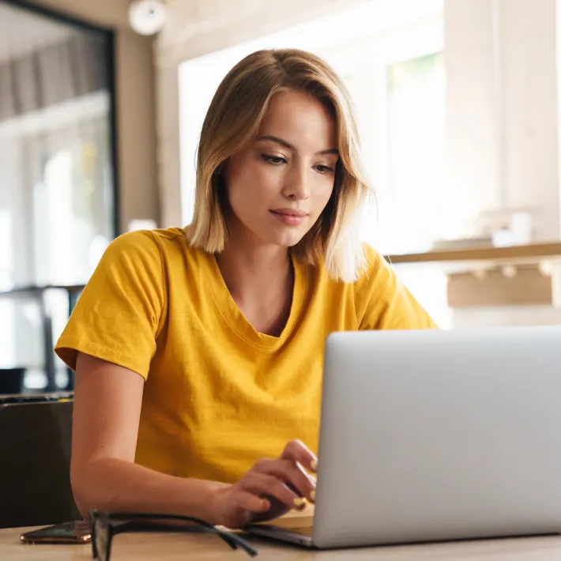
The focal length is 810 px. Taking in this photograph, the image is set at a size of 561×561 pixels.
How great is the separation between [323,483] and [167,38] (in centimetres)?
473

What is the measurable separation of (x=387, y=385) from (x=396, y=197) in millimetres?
3329

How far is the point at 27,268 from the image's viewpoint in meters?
4.68

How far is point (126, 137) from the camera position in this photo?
519cm

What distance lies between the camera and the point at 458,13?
3393mm

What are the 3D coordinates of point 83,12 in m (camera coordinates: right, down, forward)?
(-1.22, -1.66, 5.03)

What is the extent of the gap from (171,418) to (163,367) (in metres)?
0.08

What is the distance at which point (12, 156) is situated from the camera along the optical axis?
15.2 ft

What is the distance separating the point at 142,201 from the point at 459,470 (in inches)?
185

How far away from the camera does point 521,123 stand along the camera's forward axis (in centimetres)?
314

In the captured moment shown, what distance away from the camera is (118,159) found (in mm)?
5164

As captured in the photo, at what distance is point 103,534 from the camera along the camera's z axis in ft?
2.28

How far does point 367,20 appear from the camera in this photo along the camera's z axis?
3957mm

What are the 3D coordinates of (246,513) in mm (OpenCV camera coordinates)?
(-34, 238, 834)

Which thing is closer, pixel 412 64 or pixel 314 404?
pixel 314 404

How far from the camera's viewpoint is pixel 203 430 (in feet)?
4.04

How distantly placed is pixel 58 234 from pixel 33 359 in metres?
0.75

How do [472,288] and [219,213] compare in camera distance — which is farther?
[472,288]

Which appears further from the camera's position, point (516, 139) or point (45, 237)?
point (45, 237)

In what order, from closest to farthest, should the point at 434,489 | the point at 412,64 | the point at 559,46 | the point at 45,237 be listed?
the point at 434,489, the point at 559,46, the point at 412,64, the point at 45,237

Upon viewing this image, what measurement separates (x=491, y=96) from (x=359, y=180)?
210cm

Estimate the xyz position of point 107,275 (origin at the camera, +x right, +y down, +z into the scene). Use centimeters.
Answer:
(-25, -1, 119)

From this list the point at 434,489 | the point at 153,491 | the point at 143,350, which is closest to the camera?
the point at 434,489
